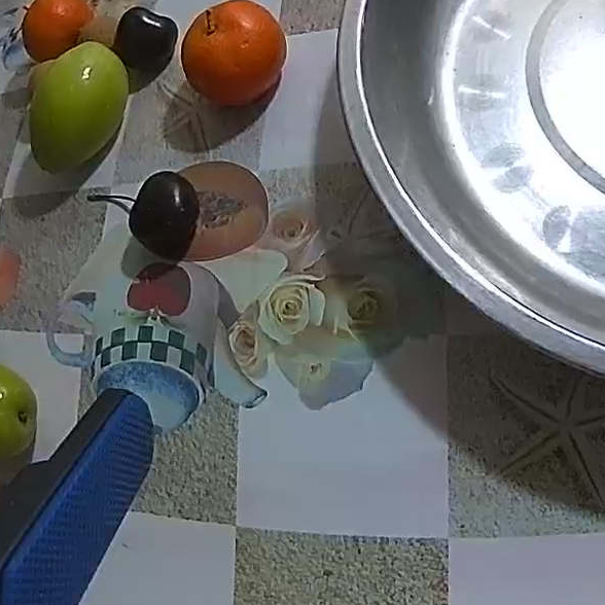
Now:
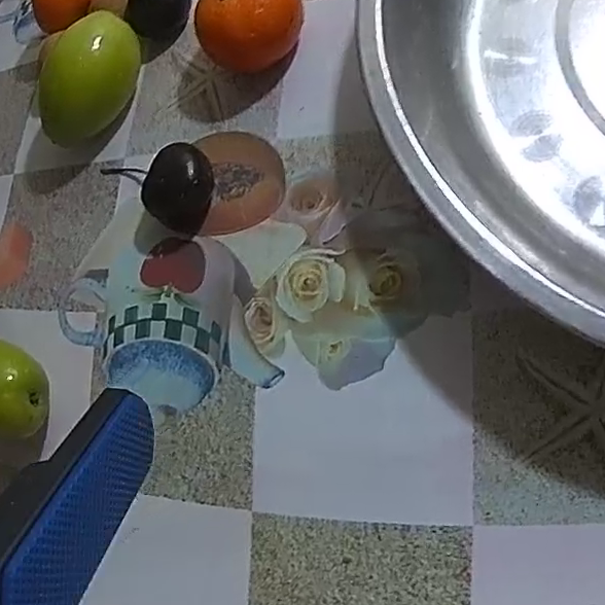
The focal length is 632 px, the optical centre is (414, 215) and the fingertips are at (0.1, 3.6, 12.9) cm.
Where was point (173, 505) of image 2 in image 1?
[159, 521]
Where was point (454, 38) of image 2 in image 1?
[429, 75]
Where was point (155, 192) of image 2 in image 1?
[142, 218]
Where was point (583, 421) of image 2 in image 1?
[553, 437]
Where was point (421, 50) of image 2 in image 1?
[397, 86]
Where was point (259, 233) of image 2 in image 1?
[243, 259]
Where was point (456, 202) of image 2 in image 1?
[430, 230]
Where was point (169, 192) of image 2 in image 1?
[156, 219]
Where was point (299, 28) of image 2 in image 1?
[282, 63]
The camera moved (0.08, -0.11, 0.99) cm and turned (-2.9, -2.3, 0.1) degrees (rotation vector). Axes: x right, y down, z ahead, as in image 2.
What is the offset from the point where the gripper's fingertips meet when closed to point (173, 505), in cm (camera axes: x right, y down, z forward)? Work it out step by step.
Same point in image 1: (159, 521)
Lens distortion: too large to triangulate
Depth by eye ~ 17.5 cm
Right of the camera ~ -7.7 cm
Down from the camera ~ 9.2 cm
From the fingertips = (right, down, depth) - fingertips = (-7.7, 9.2, 17.5) - (0.1, 3.6, 12.9) = (-7.8, 5.6, 4.6) cm
Would the fingertips close on that exact spot? no
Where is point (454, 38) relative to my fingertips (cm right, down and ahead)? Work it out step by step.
Same point in image 1: (429, 75)
Lens distortion: small
Corrected for the turn = (429, 75) rotated by (2.9, 2.3, -0.1) degrees = (455, 41)
Parallax in y = 41 - 38 = 3 px, too small to triangulate
Depth by eye ~ 20.2 cm
Right of the camera = (x - centre x) * depth / focal length = (454 - 414) * 20.2 / 632 = 1.3 cm
Down from the camera = (y - centre y) * depth / focal length = (38 - 215) * 20.2 / 632 = -5.7 cm
From the fingertips = (right, down, depth) - fingertips = (1.3, -5.7, 20.2) - (0.1, 3.6, 12.9) = (1.2, -9.3, 7.3) cm
Would the fingertips close on that exact spot? no
